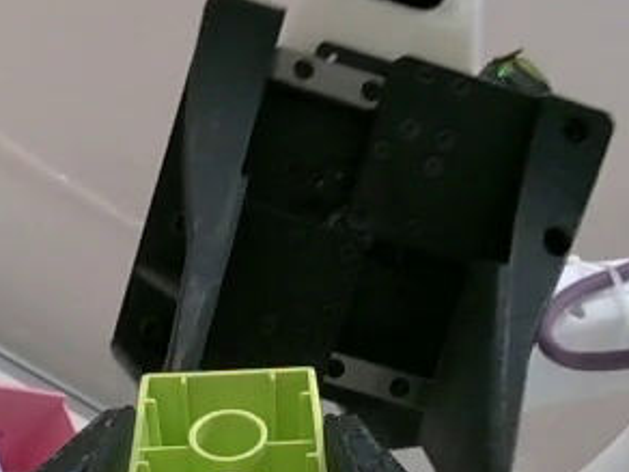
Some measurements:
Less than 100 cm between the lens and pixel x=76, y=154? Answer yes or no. Yes.
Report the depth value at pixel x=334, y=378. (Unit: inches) 9.5 in.
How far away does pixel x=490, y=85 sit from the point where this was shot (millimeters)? 241 mm.
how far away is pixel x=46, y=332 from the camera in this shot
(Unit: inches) 30.9 in.
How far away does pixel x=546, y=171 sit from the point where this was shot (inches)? 8.9 in.
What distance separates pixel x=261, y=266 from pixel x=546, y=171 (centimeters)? 7.9 cm.
